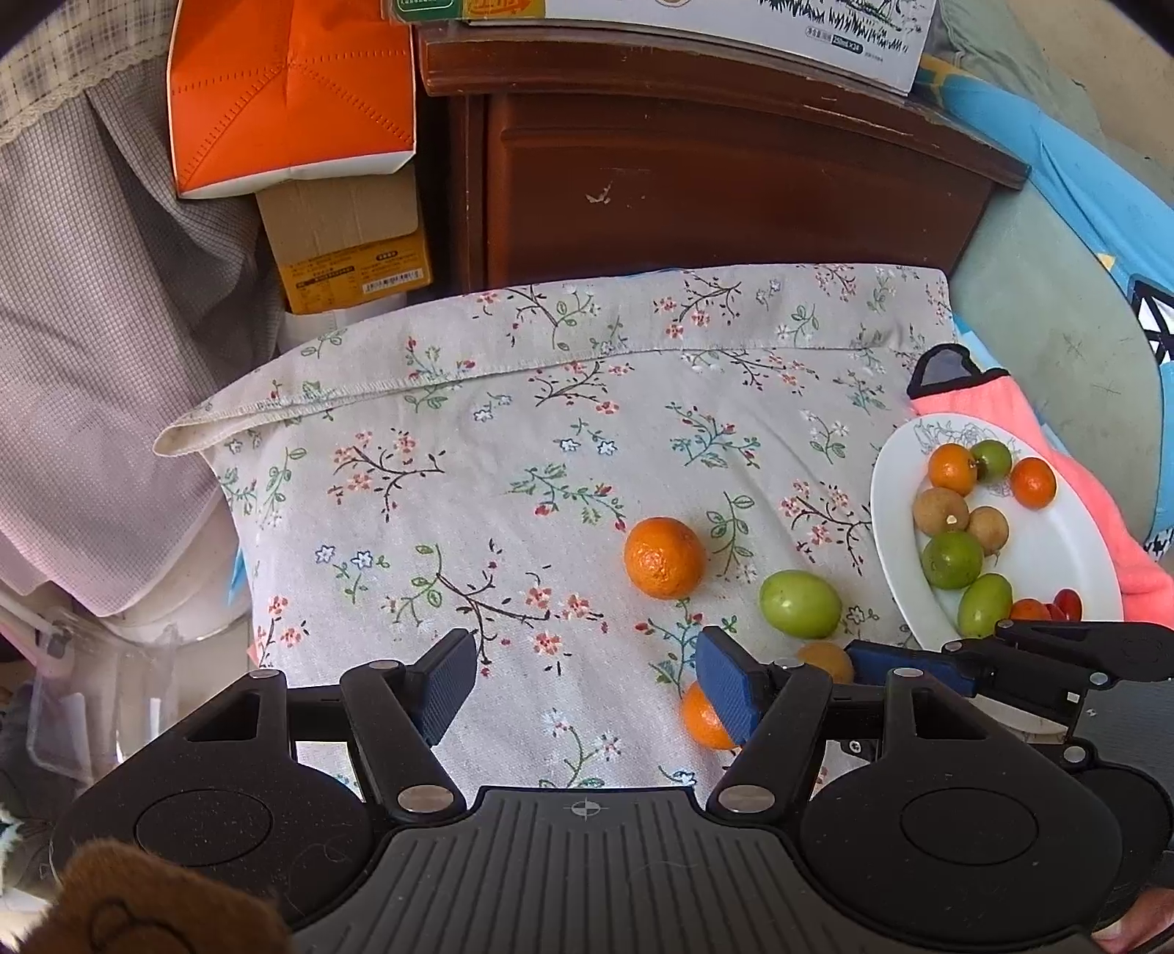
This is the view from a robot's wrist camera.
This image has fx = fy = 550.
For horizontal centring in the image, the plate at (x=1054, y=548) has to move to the left.
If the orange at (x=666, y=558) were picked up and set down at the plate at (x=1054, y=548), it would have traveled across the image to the right.
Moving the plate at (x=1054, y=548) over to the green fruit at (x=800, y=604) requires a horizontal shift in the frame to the left.
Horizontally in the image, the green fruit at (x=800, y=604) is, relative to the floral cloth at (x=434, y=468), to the right.
